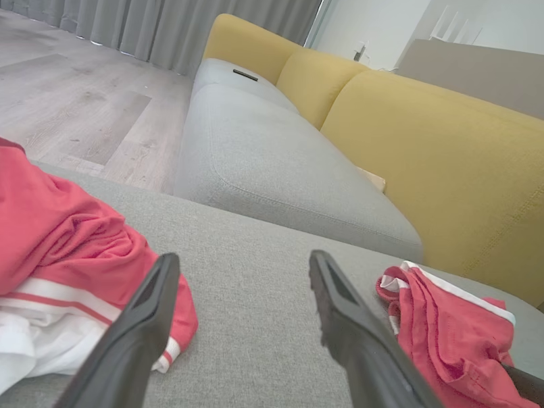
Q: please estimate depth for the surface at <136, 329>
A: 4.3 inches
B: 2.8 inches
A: B
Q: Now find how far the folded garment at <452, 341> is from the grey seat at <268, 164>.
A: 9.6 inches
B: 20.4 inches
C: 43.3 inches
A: B
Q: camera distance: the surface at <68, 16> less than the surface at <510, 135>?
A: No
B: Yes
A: A
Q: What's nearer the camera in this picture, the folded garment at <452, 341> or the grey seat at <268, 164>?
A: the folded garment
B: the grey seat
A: A
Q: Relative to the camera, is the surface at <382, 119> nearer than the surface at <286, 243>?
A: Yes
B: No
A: B
